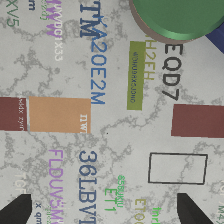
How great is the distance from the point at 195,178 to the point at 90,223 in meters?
0.123

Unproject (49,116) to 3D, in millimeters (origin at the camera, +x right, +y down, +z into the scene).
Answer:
(-61, 5, 211)

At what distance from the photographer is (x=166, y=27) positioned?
0.523 ft

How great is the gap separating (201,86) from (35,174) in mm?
190

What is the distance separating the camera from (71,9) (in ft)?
0.631

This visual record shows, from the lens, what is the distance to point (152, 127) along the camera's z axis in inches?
8.27

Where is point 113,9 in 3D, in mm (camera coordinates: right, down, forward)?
(1, -93, 191)

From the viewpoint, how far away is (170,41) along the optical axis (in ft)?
0.581

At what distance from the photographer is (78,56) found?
0.200 meters

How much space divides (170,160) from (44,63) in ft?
0.518

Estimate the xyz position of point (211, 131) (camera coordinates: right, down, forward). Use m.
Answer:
(0.101, 0.020, 0.209)

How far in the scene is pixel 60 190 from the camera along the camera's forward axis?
0.739 feet

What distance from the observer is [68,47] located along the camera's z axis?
0.651 feet

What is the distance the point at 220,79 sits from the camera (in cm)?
19.9

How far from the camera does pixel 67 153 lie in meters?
0.218
